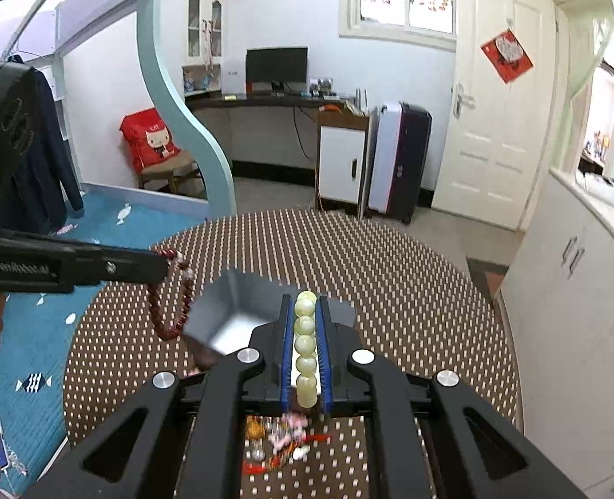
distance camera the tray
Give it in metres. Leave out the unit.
0.310
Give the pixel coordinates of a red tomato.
no red tomato visible
